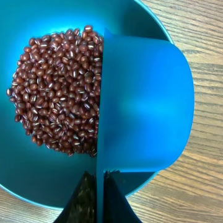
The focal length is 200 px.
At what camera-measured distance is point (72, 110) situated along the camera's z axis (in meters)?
0.183

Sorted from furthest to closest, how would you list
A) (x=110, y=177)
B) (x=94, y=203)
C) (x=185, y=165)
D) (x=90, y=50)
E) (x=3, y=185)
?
(x=185, y=165), (x=90, y=50), (x=3, y=185), (x=110, y=177), (x=94, y=203)

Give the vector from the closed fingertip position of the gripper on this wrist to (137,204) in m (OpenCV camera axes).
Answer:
(0.039, 0.089, 0.175)

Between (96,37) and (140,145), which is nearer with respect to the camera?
(140,145)

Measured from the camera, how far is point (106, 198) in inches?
2.76

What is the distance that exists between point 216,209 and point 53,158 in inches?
8.91

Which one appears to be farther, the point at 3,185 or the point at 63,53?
the point at 63,53

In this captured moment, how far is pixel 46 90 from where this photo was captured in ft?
0.604

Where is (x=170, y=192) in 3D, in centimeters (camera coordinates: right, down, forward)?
(7.7, 10.7, 26.7)

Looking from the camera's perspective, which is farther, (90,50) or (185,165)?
(185,165)

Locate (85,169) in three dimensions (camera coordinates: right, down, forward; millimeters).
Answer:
(-25, 56, 193)

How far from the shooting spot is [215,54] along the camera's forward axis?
234mm

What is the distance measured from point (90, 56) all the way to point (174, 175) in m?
0.185

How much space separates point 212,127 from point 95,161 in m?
0.152

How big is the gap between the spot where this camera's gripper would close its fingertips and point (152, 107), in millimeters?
45

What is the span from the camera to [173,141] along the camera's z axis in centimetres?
10.8

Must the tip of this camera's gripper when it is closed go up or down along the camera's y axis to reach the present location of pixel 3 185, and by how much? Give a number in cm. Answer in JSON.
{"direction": "down", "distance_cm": 2.3}

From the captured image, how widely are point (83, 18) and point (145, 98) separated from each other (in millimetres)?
112

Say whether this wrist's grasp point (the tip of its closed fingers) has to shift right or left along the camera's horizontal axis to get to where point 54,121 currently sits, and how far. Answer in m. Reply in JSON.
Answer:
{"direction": "left", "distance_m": 0.050}

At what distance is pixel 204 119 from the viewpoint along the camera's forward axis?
9.77 inches

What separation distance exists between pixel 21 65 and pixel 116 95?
0.420ft

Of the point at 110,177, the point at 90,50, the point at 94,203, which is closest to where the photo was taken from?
the point at 94,203

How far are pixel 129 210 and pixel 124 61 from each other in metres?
0.070

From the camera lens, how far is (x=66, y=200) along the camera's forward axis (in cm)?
16.1

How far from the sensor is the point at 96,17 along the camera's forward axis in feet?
0.551

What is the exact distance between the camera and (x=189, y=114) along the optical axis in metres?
0.109

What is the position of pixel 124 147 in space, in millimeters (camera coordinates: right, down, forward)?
(6, 18, 102)
